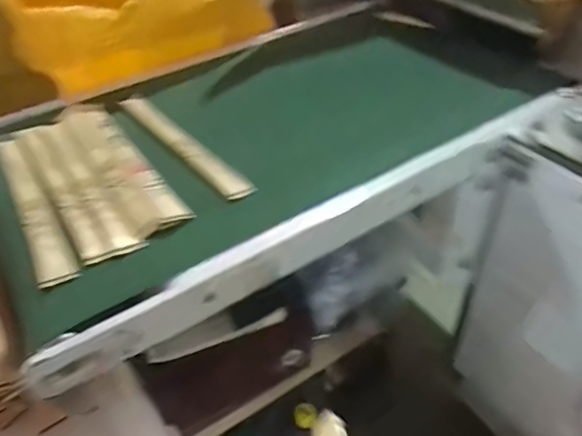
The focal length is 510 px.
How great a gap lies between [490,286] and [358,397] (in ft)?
1.104

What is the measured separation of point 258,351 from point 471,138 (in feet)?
1.178

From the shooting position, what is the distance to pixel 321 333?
27.97 inches

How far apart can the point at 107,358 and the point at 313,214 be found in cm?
23.5

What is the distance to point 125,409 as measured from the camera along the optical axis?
54.5cm

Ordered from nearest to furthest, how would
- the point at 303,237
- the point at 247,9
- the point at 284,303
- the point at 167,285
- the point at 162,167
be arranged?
the point at 167,285
the point at 303,237
the point at 162,167
the point at 284,303
the point at 247,9

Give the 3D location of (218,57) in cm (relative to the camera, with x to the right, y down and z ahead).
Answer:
(-12.1, -26.8, 84.5)

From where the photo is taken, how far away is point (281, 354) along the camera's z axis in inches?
26.46

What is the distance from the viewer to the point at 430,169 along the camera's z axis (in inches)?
22.81

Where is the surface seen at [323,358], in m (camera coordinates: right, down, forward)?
(0.048, 0.206, 0.765)

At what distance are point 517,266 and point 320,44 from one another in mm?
508

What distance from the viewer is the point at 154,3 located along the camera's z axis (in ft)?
2.409

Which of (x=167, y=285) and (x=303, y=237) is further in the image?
(x=303, y=237)

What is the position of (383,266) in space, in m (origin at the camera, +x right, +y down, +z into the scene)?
(0.127, 0.067, 0.721)

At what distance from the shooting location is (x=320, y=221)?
521mm

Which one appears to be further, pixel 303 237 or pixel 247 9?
pixel 247 9

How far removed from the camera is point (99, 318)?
435 mm

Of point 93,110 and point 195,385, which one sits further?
point 93,110

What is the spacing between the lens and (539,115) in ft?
2.005

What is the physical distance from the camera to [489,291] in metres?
0.769

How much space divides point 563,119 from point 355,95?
25.6cm

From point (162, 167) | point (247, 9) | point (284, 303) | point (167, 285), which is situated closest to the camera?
point (167, 285)

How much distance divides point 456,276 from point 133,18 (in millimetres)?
611
